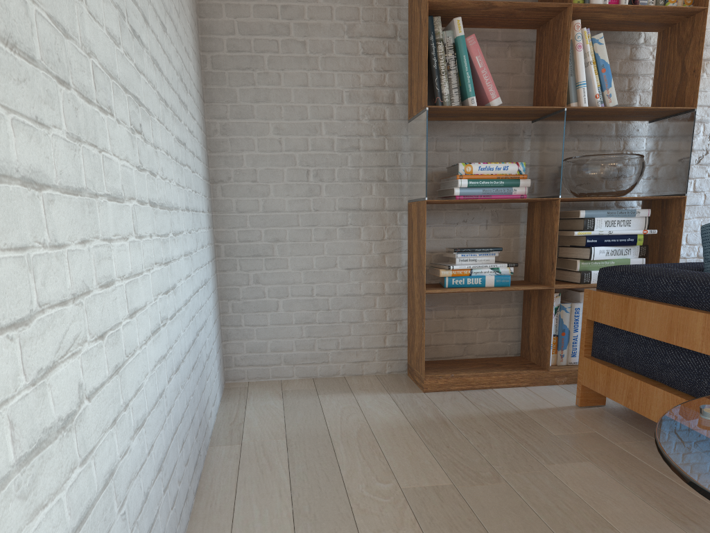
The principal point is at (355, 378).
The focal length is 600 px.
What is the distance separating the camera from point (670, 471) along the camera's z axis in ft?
6.70

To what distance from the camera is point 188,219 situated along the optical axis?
213cm

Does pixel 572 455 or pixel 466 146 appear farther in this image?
pixel 466 146

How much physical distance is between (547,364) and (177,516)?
2.15 meters

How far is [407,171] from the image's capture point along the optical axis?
124 inches

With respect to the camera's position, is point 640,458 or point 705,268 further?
point 705,268

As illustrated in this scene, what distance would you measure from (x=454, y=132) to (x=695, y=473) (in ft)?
8.41

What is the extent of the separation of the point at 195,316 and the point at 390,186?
1482mm

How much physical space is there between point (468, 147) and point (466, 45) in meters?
0.53

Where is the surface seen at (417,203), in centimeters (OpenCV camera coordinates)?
(30, -86, 296)

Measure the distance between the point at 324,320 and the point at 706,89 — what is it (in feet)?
7.94

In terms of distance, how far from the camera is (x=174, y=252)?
176cm

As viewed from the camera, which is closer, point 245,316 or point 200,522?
point 200,522

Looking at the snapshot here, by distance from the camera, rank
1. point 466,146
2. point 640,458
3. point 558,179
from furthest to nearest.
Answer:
1. point 466,146
2. point 558,179
3. point 640,458

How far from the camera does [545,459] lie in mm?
2162

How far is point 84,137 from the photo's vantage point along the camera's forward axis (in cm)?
94

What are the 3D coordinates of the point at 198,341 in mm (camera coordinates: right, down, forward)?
(-575, -140, 2222)

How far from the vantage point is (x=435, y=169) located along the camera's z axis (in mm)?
3176

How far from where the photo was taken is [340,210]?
3160 millimetres

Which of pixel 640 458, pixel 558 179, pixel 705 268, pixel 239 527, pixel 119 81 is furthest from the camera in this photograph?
pixel 558 179

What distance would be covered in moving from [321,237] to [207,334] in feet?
3.14

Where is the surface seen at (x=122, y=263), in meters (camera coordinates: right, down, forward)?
(-0.44, -0.22, 1.13)

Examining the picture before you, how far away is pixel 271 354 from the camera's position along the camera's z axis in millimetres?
3296
